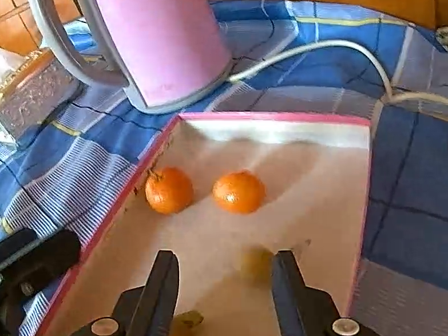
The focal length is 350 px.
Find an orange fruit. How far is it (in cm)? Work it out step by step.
Pixel: (236, 191)
Edge pixels: (212, 192), (265, 192)
Span in pixels = 265 - 212 = 53 px
Real span ≈ 3.9 cm
Distance from the camera = focal length × real span / span in pixels = 350 × 3.9 / 53 = 25.8 cm
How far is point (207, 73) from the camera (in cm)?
39.8
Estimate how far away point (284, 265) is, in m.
0.109
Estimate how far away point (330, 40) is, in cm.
40.3
